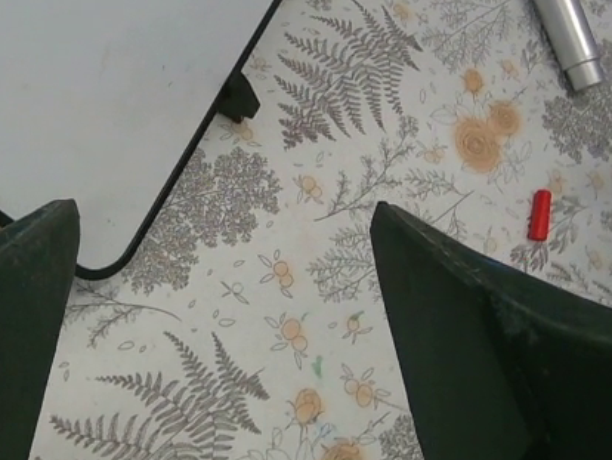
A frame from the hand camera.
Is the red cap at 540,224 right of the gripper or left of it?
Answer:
right
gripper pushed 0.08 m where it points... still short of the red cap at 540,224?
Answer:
yes
